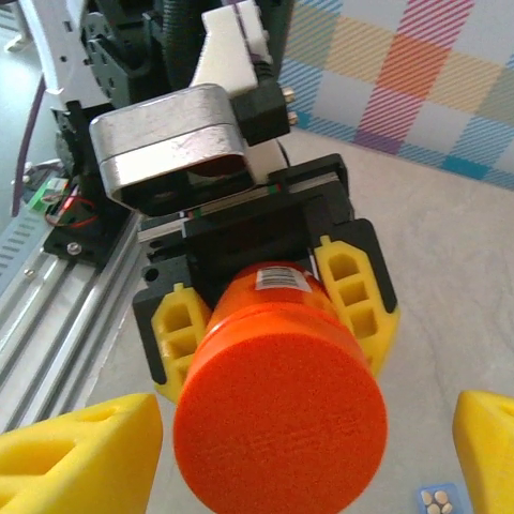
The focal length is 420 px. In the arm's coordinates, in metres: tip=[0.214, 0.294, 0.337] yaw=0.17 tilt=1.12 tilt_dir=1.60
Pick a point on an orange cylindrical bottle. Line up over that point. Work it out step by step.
Orange cylindrical bottle: pixel (281, 422)
Going straight down, the gripper lands at: (305, 417)
Error right in the image: about -0.006 m
Error up in the image: about -0.002 m
Image right, in the arm's axes = (cos(yaw), sin(yaw)) = (cos(0.17), sin(0.17)) = (0.986, 0.169)
Image up, in the arm's axes = (-sin(yaw), cos(yaw)) = (-0.169, 0.986)
Move = error right * image right + error up * image up = -0.006 * (0.986, 0.169) + (-0.002) * (-0.169, 0.986) = (-0.006, -0.003) m
Target = tip + move = (0.214, 0.294) + (-0.006, -0.003) = (0.208, 0.291) m
Distance to move = sqrt((-0.006)^2 + (-0.003)^2) = 0.007 m
Lined up already (within 0.02 m)? 0.007 < 0.02, so yes
